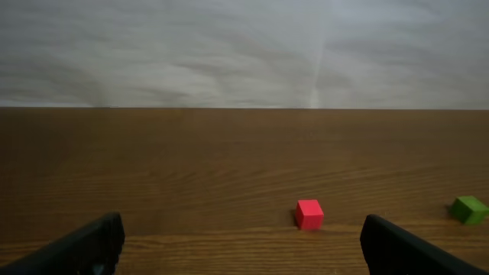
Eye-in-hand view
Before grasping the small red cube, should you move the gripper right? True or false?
True
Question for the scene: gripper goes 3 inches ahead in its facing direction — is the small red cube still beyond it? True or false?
True
